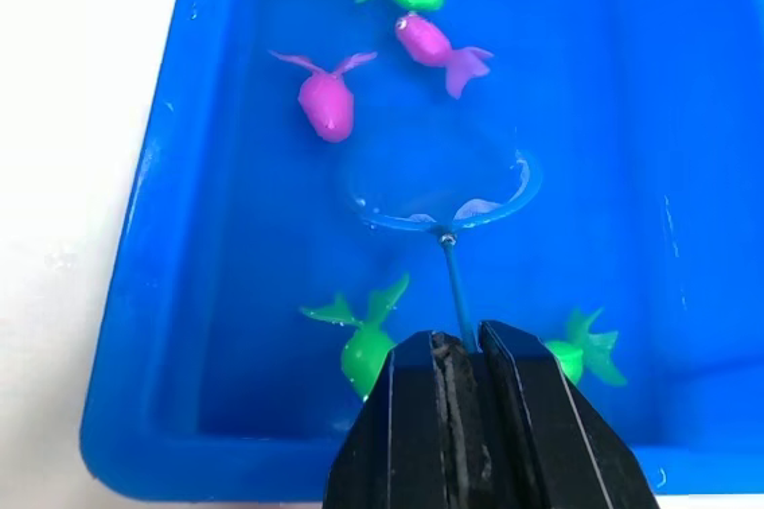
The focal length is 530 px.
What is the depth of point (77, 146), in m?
0.180
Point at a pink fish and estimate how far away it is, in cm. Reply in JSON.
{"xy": [420, 37], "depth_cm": 19.6}
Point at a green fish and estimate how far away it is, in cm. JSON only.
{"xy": [363, 354], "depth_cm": 14.3}
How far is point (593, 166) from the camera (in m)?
0.211
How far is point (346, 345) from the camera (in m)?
0.150
